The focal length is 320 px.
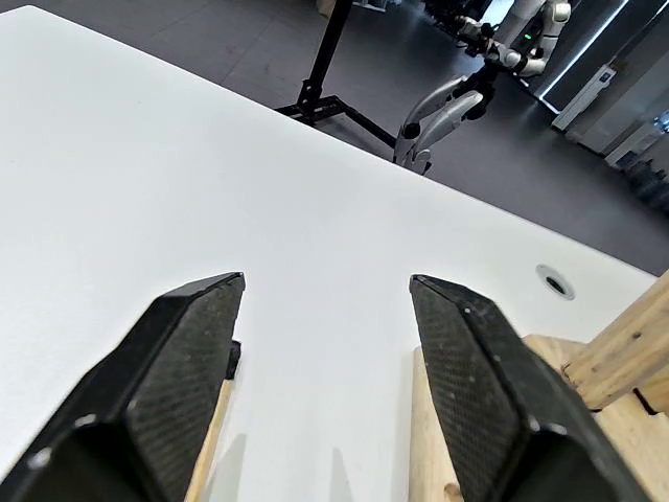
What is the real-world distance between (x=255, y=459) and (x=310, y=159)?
30.6 cm

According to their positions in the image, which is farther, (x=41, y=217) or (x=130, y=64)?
(x=130, y=64)

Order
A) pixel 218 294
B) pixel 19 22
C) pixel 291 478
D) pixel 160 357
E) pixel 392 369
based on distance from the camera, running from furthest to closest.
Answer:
pixel 19 22
pixel 392 369
pixel 291 478
pixel 218 294
pixel 160 357

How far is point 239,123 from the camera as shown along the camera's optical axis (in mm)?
356

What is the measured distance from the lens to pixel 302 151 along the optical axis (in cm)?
37.4

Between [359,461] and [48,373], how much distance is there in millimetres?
168

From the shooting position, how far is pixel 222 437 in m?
0.16

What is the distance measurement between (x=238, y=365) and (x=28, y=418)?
9.5 centimetres

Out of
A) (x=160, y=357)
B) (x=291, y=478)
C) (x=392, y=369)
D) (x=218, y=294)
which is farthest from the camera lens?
(x=392, y=369)

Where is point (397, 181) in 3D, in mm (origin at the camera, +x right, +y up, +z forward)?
(83, 116, 423)

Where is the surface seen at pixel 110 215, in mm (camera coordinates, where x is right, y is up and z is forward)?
(-158, 36, 222)

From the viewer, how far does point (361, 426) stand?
0.20 meters

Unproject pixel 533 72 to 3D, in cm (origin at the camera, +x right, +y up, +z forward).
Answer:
(81.6, 80.5, 130.5)

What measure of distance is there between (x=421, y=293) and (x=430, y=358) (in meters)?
0.02

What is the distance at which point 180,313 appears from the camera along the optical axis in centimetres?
6.7

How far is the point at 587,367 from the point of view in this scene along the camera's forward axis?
23.9 cm

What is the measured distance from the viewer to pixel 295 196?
12.50 inches

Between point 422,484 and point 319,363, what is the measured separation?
0.09m

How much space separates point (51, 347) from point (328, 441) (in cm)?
15.5

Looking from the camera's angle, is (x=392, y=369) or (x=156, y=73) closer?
(x=392, y=369)

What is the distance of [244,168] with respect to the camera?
0.31 metres

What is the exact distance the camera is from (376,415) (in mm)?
206

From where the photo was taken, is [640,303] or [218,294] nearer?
[218,294]
